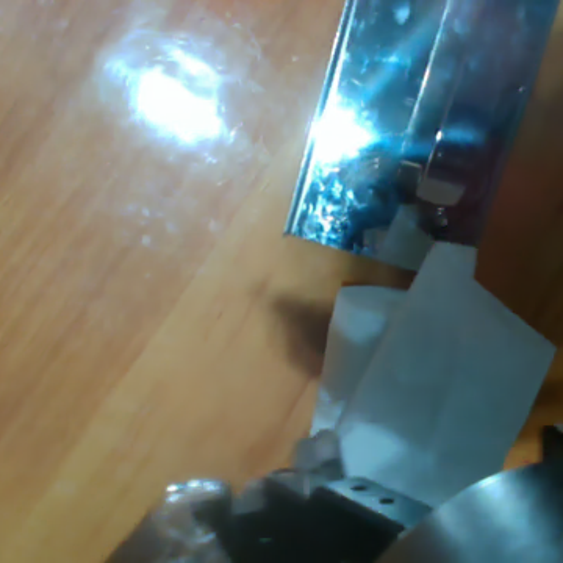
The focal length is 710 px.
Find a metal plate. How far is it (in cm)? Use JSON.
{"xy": [433, 68], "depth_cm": 35.0}
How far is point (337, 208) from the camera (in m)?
0.365
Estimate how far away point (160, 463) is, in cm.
39.0
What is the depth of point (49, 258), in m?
0.363
